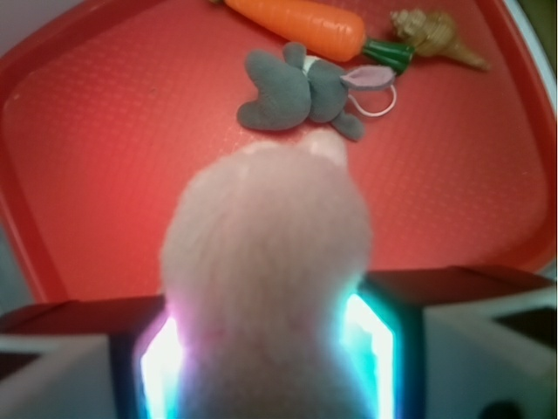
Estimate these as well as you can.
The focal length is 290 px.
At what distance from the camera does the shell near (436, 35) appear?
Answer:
17.1 cm
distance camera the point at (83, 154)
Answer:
21.0 cm
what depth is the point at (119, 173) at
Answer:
21.1 cm
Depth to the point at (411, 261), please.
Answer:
21.1 cm
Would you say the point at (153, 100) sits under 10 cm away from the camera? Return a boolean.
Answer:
false
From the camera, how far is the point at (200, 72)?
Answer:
20.3 cm
